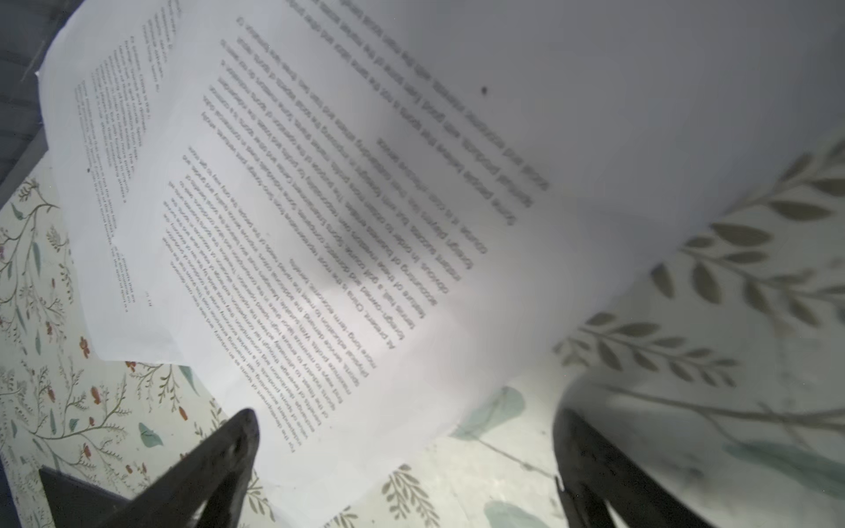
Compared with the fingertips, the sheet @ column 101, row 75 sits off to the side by 18 centimetres left.
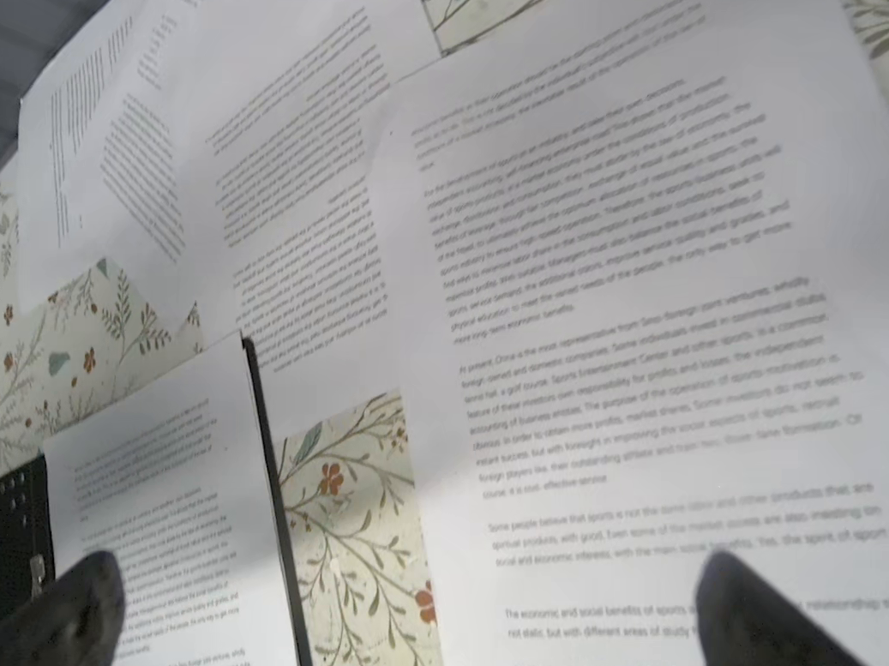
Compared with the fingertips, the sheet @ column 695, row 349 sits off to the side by 11 centimetres right.
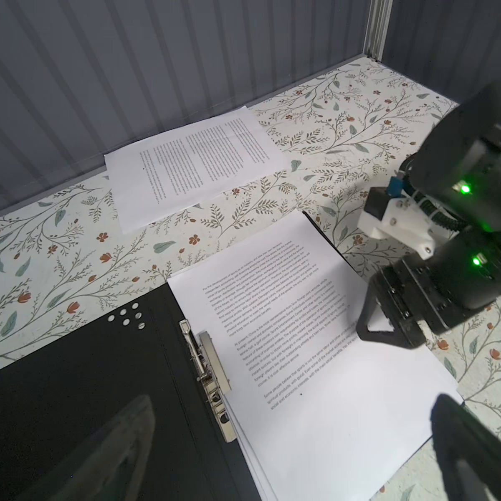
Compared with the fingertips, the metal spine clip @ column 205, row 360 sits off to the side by 9 centimetres left.
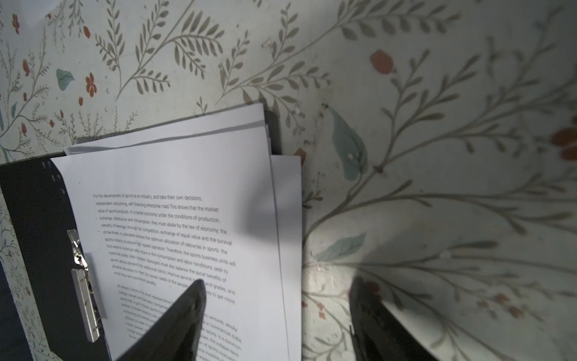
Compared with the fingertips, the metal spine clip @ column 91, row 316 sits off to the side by 18 centimetres left.
